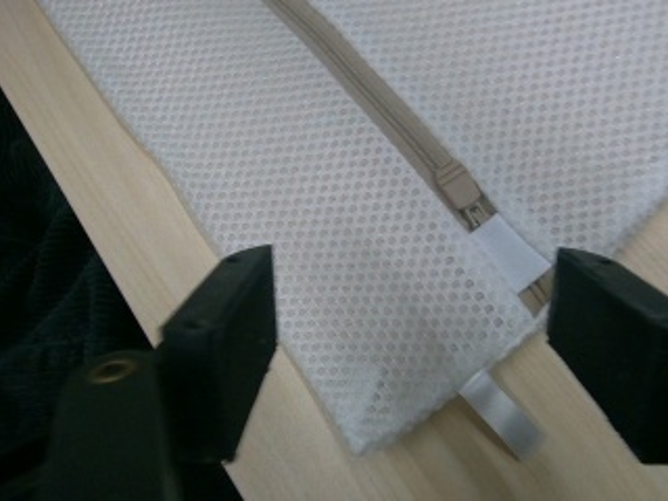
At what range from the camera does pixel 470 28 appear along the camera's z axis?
16.2cm

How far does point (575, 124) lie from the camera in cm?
14.8

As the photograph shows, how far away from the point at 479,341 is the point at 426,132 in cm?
7.4

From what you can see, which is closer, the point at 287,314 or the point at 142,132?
the point at 287,314

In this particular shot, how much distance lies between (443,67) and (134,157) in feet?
0.41

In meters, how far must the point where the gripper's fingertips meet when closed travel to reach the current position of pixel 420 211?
0.05

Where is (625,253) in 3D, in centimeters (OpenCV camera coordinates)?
(9.4, 0.1, 13.8)

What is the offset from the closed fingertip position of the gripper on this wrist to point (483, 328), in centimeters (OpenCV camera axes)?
(2.9, 1.9, 3.1)

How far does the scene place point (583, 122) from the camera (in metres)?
0.15

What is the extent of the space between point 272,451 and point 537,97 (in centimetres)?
15.1

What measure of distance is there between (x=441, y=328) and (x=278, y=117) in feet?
0.32

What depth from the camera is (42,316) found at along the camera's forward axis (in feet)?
0.70

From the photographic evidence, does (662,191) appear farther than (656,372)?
Yes

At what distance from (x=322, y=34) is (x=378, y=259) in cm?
9.0

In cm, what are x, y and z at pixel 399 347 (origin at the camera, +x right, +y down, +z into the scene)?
(2.2, 3.2, 14.7)

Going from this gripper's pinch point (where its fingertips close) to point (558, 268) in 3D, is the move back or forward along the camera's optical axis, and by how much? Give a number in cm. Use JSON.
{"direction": "back", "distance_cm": 2.0}

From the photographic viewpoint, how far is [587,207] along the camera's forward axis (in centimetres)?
14.1

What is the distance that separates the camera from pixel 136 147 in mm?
186

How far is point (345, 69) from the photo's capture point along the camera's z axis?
16.9 centimetres

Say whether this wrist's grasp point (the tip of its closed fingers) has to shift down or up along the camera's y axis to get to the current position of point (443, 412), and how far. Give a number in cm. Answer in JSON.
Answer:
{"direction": "down", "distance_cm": 4.5}

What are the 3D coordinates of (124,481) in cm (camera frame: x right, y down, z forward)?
(-2.2, 2.5, 5.1)

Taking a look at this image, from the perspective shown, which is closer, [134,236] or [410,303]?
[410,303]

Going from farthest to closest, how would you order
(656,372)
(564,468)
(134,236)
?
(134,236)
(564,468)
(656,372)

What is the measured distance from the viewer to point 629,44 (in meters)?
0.15

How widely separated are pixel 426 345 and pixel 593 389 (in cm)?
6.7

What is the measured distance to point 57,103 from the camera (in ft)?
0.65

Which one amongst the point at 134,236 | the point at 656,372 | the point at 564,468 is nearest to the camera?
the point at 656,372
